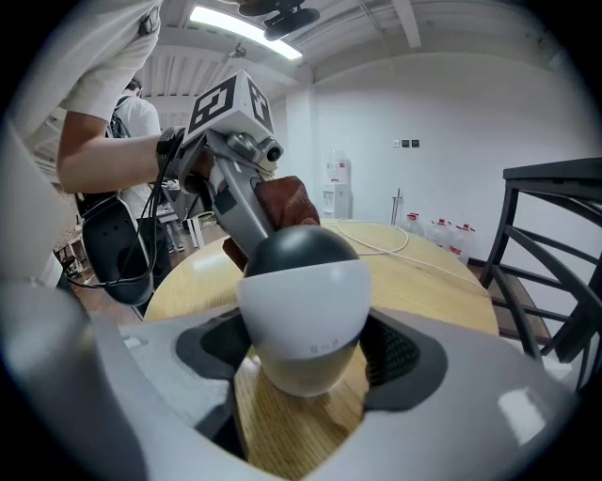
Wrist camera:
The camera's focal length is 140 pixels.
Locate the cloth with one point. (287, 203)
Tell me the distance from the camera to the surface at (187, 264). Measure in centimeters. 25.7
